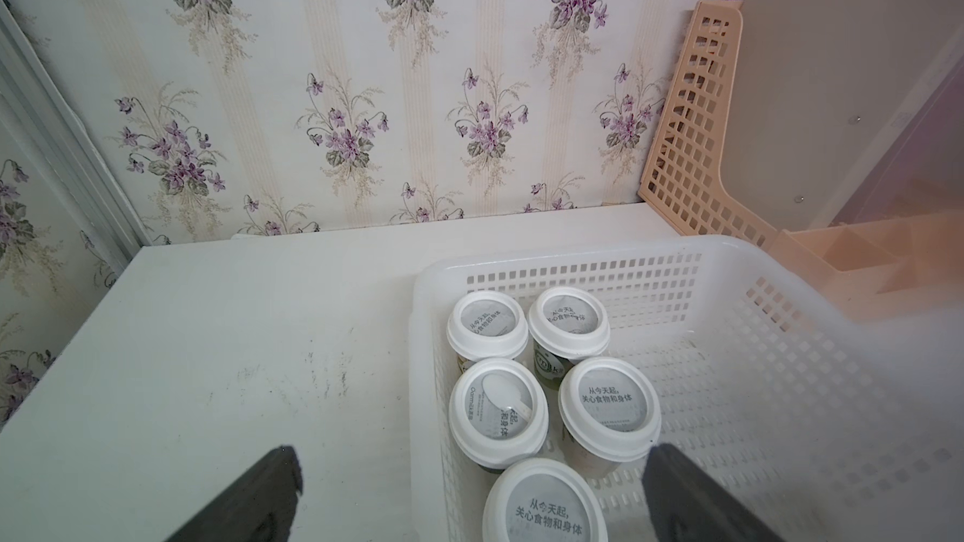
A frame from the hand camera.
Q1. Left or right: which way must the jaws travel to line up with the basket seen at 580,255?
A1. right

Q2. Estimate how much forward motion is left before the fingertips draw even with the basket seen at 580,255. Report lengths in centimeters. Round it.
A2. 26

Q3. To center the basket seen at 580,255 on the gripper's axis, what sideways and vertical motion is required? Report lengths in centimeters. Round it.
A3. right 11, down 7

